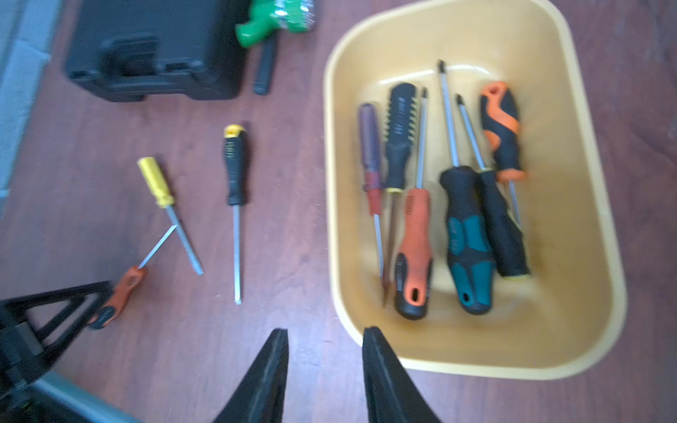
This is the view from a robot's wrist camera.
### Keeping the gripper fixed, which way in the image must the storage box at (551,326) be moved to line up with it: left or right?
left

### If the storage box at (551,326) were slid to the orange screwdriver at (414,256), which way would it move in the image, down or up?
up

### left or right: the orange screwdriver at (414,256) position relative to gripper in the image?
right

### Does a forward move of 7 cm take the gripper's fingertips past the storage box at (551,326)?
yep

